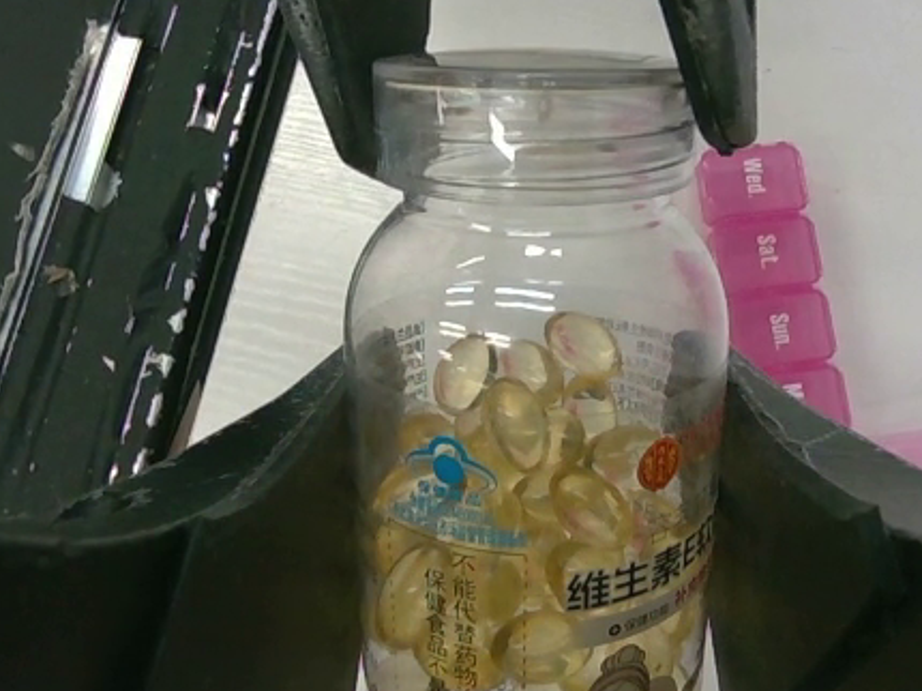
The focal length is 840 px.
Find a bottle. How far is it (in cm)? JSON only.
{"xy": [537, 344], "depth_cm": 9.0}
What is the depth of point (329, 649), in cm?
10.1
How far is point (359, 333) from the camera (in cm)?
10.5
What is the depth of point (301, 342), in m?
0.318
